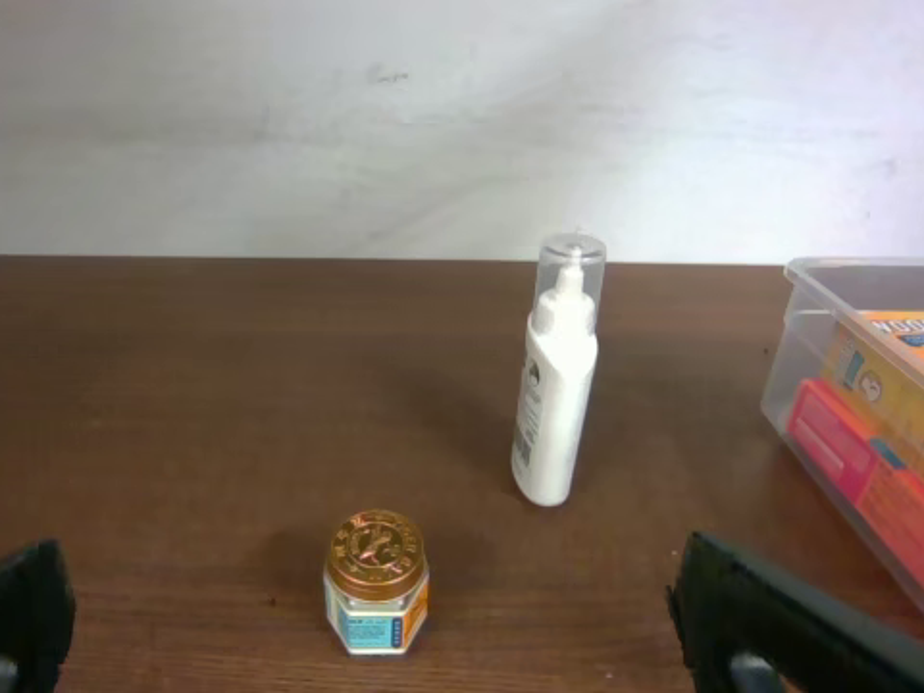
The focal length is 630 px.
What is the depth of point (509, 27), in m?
0.524
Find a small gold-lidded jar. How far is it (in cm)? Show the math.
Pixel: (374, 570)
Endpoints: (376, 511), (376, 653)
Size in the image = 653 - 511 = 142 px
True size ≈ 5.9 cm
Distance = focal length × true size / size in the image = 630 × 5.9 / 142 = 26.2 cm
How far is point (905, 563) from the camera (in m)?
0.300
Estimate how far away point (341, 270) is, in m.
0.616
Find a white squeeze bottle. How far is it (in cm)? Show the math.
Pixel: (563, 349)
Endpoints: (523, 372), (590, 380)
Size in the image = √((590 - 523)² + (380 - 372)²) = 67 px
True size ≈ 3.2 cm
Distance = focal length × true size / size in the image = 630 × 3.2 / 67 = 30.1 cm
